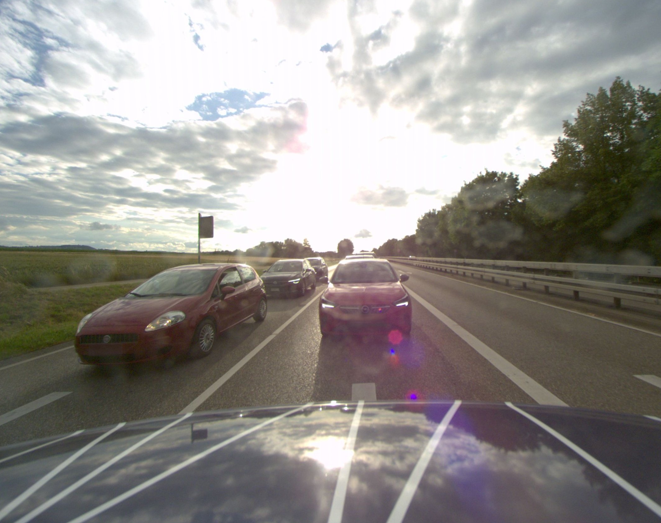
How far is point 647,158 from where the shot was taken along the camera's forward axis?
14165 mm

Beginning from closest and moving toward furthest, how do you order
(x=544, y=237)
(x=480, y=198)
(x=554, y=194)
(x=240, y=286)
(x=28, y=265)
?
(x=240, y=286) → (x=28, y=265) → (x=554, y=194) → (x=544, y=237) → (x=480, y=198)

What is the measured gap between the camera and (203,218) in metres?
13.8

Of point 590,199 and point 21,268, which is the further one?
point 590,199

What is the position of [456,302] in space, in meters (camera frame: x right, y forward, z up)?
(4.22, 9.13, -1.37)

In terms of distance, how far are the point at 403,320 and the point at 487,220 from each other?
36503 millimetres

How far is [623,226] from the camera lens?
741 inches

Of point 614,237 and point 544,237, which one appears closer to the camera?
point 614,237

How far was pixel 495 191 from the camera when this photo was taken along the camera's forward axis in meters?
37.1

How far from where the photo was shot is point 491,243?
36.0 metres

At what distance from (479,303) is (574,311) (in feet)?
8.36

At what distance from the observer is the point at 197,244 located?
13.9 metres

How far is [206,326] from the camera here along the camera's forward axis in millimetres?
4882

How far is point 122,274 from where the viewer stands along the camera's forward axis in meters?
18.5

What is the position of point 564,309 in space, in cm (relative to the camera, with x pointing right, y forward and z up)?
(626, 702, -129)

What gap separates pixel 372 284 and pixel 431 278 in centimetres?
1226

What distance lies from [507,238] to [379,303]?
3708 centimetres

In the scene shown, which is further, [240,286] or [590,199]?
[590,199]

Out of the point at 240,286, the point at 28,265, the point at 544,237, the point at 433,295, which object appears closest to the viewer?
the point at 240,286

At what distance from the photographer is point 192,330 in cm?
454

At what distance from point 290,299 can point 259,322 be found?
461cm

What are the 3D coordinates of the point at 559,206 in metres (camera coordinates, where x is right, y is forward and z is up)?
(18.02, 20.56, 4.28)

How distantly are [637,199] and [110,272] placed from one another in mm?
31490
